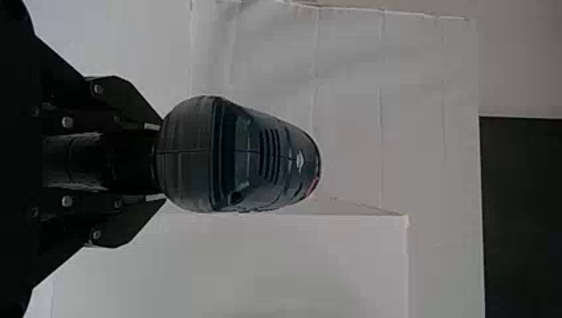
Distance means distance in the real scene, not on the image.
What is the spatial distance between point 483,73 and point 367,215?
984 mm

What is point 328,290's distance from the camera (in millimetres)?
334

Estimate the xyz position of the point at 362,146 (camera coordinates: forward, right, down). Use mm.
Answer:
(955, 274, -49)

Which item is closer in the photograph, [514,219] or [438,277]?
[438,277]

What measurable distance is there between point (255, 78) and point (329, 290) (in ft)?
2.454

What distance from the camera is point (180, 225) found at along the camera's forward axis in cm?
32.5

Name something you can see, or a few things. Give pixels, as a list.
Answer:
- drill (265,159)

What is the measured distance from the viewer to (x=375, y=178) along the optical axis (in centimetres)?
95.0

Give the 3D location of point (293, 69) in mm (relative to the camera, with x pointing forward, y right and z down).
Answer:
(951, 44, -304)

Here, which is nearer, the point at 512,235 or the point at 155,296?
the point at 155,296

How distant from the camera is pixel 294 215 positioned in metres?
0.338

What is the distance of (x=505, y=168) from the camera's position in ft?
3.302

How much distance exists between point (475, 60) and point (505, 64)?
11.8 cm

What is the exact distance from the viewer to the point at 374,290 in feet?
1.112

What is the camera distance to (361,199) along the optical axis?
941 mm

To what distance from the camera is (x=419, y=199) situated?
954mm

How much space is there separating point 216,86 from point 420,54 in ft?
2.343
